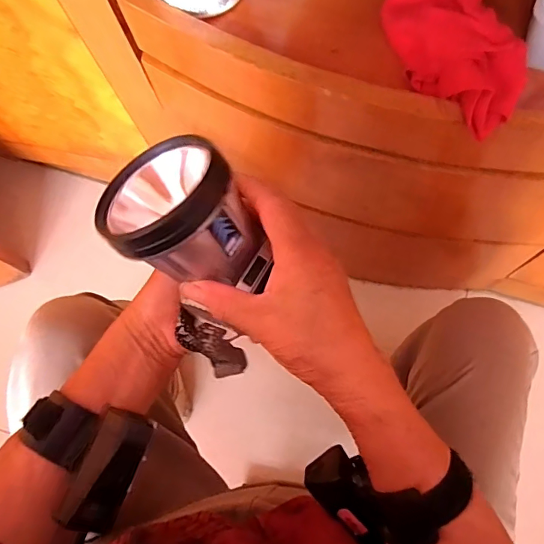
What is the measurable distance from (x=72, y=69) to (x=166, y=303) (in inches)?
16.15

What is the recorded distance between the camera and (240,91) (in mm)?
459

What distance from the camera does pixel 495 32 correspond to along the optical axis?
1.178 feet

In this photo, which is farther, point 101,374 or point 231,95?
point 231,95

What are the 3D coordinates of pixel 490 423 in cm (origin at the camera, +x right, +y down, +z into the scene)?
(19.1, 13.3, 37.5)

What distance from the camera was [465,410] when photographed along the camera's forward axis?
376mm

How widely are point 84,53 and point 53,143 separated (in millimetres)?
291

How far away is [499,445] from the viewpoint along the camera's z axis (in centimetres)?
37.5

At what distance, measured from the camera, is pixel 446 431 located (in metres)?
0.378

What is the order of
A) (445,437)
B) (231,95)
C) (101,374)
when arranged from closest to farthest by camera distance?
(101,374) → (445,437) → (231,95)

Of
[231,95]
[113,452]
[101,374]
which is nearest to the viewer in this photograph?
[113,452]

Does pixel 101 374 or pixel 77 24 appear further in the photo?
pixel 77 24

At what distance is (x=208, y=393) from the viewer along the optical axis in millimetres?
816

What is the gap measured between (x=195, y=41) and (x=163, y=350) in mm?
300

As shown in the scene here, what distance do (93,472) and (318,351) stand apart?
15.8 cm

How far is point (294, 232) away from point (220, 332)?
94 millimetres

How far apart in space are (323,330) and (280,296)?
0.031m

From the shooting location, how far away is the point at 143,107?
598mm

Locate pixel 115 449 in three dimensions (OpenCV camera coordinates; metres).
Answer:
(-0.094, 0.108, 0.282)

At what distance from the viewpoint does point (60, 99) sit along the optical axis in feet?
2.160

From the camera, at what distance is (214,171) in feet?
0.786

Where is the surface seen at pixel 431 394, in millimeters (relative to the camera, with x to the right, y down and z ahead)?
(150, 114, 405)

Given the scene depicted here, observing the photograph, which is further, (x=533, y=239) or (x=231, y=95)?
(x=533, y=239)
